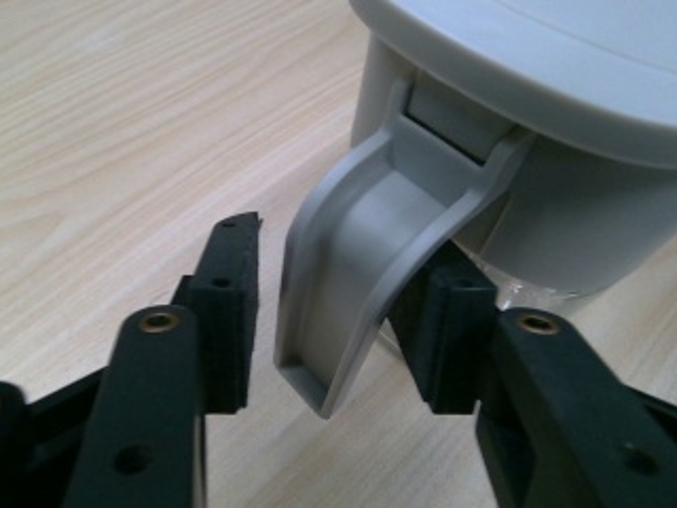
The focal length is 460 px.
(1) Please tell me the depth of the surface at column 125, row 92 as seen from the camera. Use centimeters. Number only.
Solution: 21.8
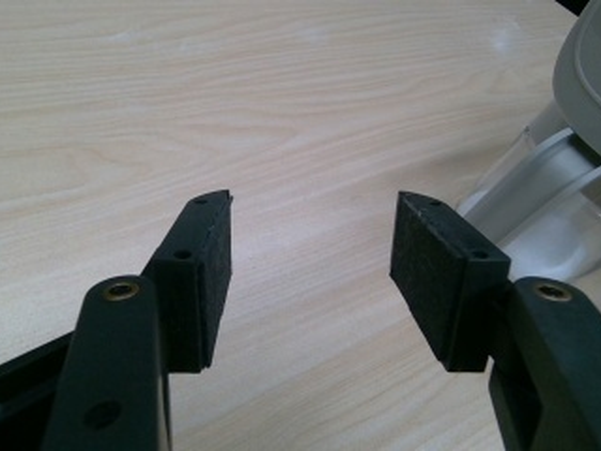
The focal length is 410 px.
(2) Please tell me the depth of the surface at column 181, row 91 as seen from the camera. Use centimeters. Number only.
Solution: 24.8
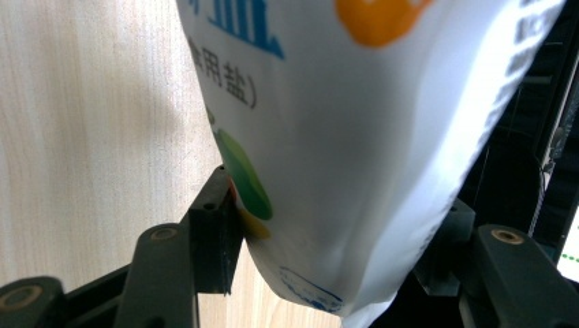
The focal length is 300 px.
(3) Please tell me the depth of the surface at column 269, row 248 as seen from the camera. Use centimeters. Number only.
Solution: 7.9
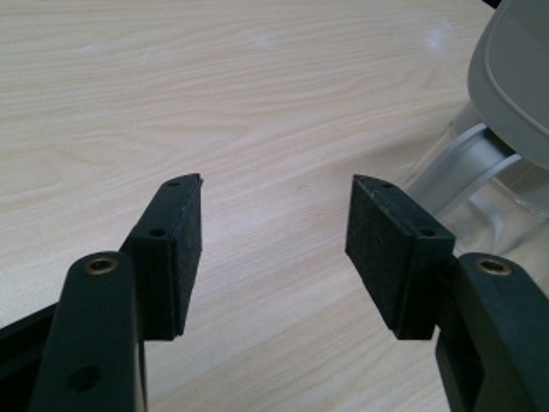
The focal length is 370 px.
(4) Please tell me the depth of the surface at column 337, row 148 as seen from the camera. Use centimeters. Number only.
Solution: 27.6
